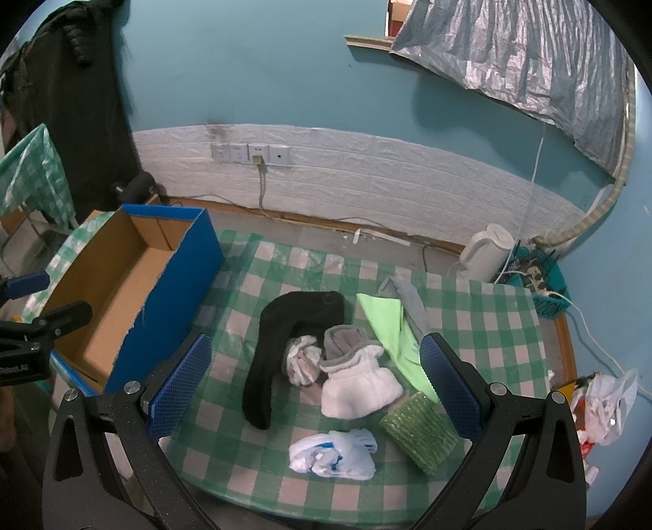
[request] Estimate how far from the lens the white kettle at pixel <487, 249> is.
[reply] 698 millimeters
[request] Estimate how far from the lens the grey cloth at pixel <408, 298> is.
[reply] 354 millimeters
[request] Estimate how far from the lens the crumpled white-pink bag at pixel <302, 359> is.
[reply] 286 millimeters
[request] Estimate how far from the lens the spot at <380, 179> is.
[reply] 834 millimeters
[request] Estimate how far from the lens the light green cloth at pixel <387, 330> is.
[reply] 350 millimeters
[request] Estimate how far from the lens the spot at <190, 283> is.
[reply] 338 millimeters
